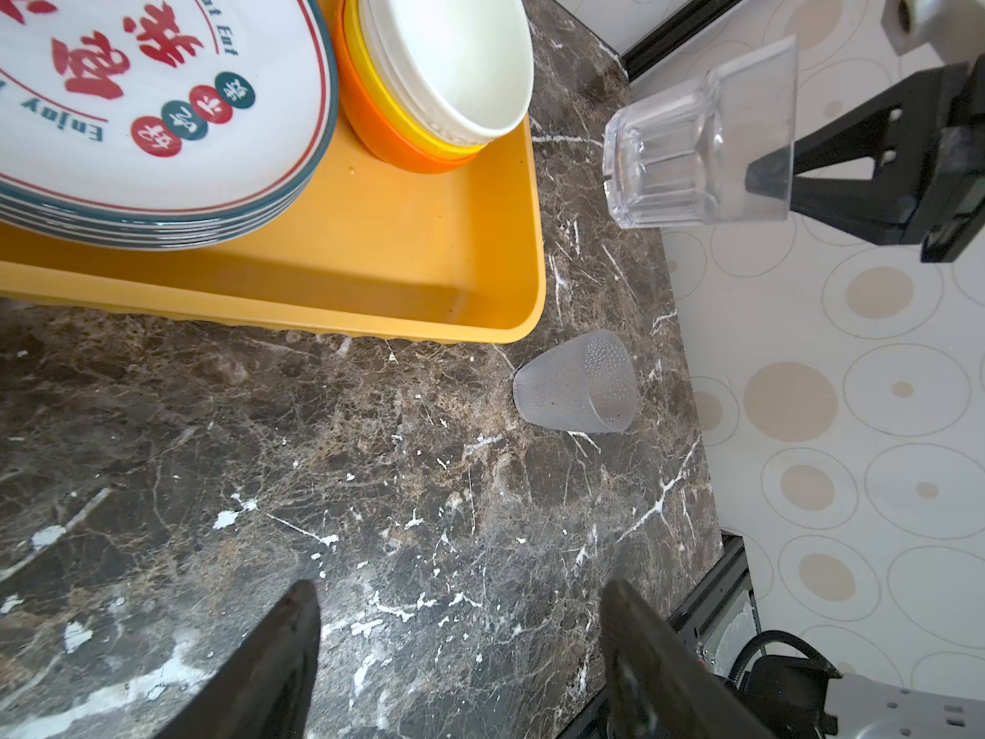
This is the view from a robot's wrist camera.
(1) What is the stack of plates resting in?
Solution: The stack of plates is in a yellow-orange tray.
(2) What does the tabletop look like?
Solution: It is a dark brown and grey marble-patterned surface with white veins.
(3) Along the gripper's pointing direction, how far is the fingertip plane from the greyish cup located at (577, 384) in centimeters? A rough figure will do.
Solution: Around 20 cm.
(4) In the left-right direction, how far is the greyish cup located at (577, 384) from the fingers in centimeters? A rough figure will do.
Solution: 9 cm right.
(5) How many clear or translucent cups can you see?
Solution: There are two clear or translucent cups.
